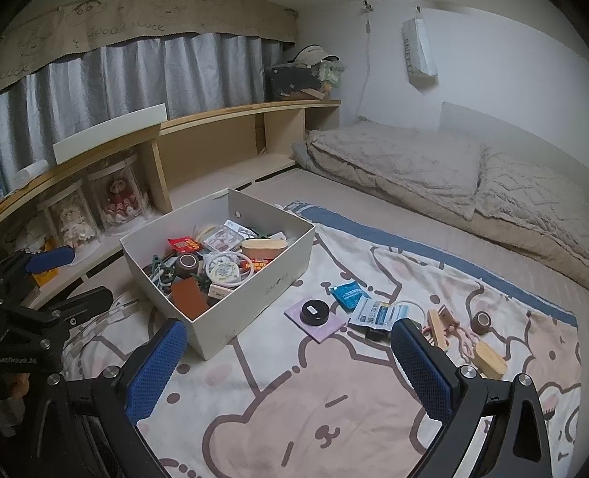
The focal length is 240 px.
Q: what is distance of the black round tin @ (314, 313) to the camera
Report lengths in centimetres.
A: approx. 40.1 centimetres
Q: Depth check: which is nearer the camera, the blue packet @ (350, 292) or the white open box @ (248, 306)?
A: the white open box
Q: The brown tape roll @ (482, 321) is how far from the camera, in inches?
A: approx. 13.4 inches
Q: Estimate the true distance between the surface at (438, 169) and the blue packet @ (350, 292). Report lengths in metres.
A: approx. 0.629 metres
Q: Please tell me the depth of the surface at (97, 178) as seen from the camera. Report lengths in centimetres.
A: approx. 52.6 centimetres
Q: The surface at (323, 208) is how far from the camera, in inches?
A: approx. 29.3 inches
